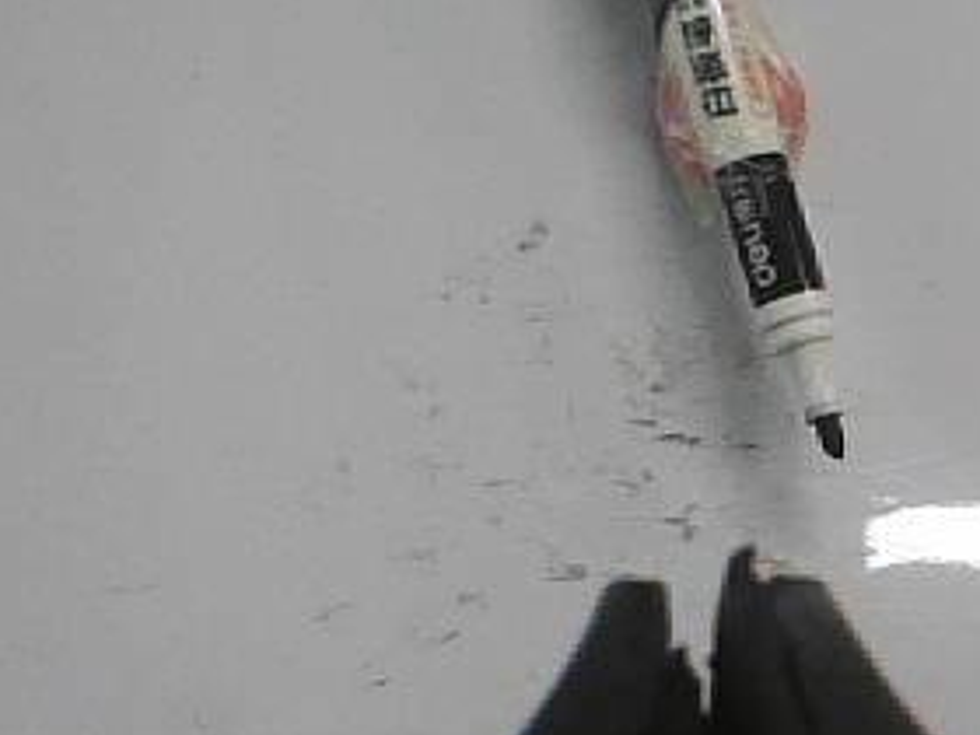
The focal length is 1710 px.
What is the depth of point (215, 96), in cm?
35.4
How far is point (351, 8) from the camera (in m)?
0.357
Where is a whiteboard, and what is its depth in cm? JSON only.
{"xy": [26, 75], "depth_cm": 35.6}
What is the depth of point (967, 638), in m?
0.329
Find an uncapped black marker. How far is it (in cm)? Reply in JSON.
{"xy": [722, 110], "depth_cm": 32.4}
